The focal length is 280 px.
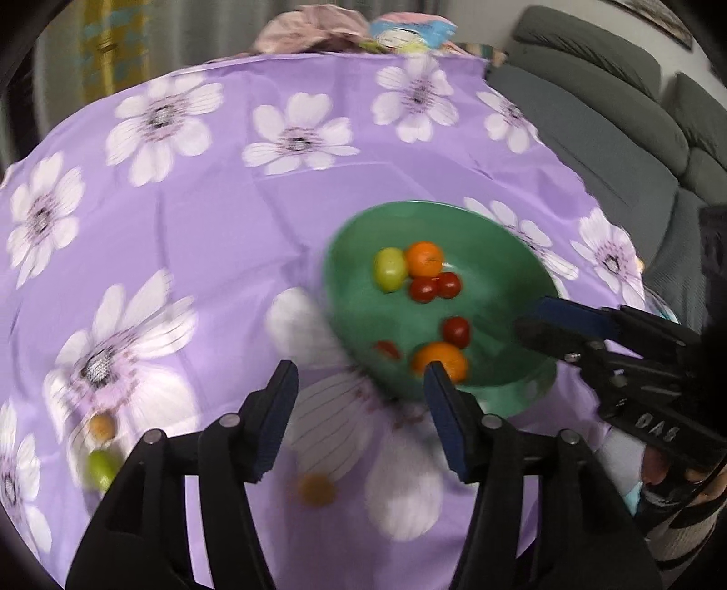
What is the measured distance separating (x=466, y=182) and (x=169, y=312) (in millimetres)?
557

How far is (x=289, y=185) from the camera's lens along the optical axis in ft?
1.31

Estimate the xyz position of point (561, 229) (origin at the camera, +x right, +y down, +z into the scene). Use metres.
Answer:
(0.430, -0.147, 0.485)

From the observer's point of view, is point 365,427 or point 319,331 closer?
point 365,427

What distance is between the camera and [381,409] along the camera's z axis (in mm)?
177

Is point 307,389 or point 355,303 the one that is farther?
point 355,303

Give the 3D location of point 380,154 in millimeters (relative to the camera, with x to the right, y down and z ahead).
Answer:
(32, -295, 523)

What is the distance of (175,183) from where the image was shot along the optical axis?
1.253 ft

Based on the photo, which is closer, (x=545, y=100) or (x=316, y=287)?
(x=316, y=287)

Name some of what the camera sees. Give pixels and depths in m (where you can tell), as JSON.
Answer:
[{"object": "green fruit", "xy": [102, 467]}, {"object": "green bowl", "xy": [500, 236], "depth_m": 0.262}, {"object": "grey sofa", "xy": [636, 113]}, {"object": "small brown fruit", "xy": [101, 427]}]

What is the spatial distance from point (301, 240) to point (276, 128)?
344mm

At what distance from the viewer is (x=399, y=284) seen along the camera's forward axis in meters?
0.28

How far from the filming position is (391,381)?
0.551 feet

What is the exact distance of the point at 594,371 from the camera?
0.09 m

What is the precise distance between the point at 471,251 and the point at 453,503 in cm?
24.8

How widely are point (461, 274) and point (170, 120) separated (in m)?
0.56

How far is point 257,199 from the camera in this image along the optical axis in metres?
0.36

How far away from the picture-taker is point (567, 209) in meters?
0.48
